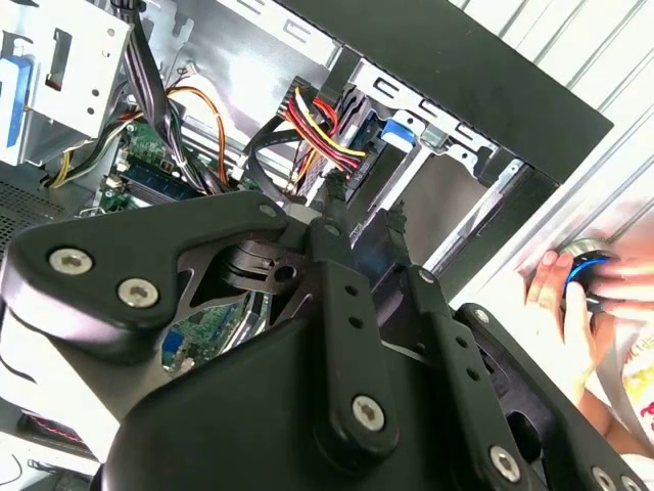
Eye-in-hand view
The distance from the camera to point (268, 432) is 61mm.
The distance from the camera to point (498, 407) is 78mm.
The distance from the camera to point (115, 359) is 67mm.
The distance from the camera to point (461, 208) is 266mm.
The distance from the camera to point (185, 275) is 90mm.
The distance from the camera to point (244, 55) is 335mm.
